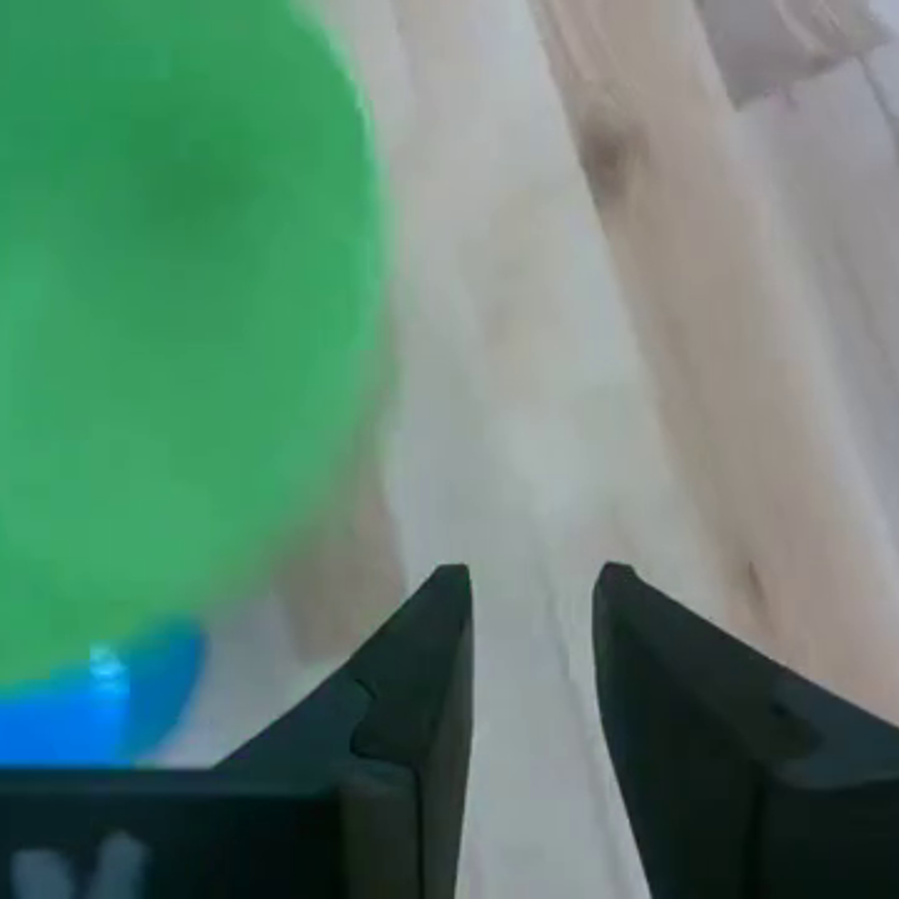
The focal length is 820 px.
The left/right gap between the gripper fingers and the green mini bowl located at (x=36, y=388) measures 8.4 cm to the left.
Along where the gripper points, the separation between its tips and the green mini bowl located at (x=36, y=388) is 4.1 cm.
